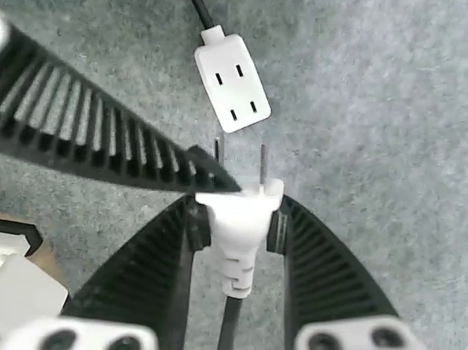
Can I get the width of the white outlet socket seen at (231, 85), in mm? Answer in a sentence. The estimated width of the white outlet socket seen at (231, 85) is 30 millimeters.
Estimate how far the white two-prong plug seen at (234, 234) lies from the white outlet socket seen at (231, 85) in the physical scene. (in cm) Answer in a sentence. The real-world distance between the white outlet socket seen at (231, 85) and the white two-prong plug seen at (234, 234) is approximately 11.6 centimeters.
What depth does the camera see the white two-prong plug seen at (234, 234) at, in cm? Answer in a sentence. The white two-prong plug seen at (234, 234) is at a depth of 11.4 centimeters.
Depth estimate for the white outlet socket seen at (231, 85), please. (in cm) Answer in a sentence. The camera sees the white outlet socket seen at (231, 85) at a depth of 21.4 centimeters.
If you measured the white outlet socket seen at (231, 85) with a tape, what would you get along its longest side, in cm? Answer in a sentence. The estimated length of the white outlet socket seen at (231, 85) is 5.7 centimeters.
